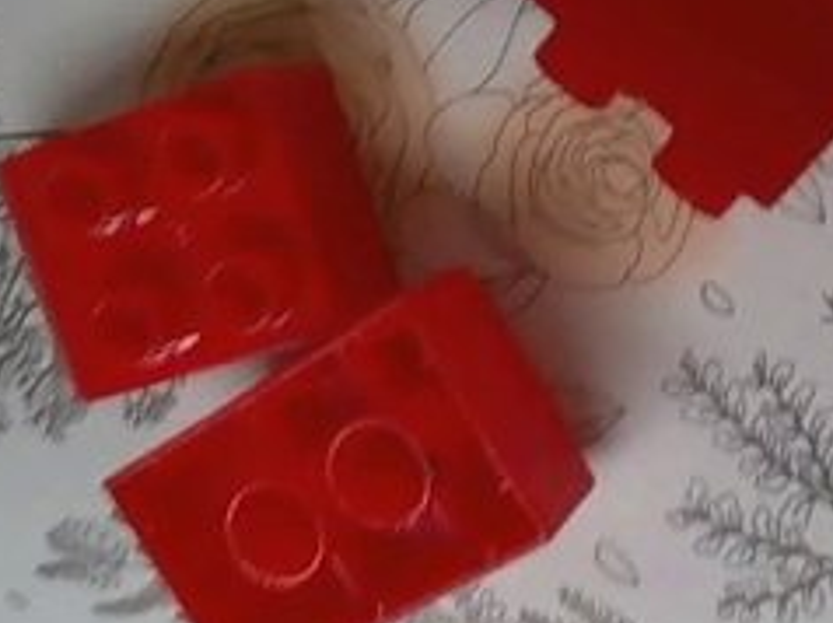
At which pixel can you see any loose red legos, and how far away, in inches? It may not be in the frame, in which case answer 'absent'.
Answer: (344, 484), 6.1 inches
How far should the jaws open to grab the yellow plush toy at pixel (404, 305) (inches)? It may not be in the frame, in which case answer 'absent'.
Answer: absent
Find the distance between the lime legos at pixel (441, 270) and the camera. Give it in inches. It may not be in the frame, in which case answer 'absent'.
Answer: absent
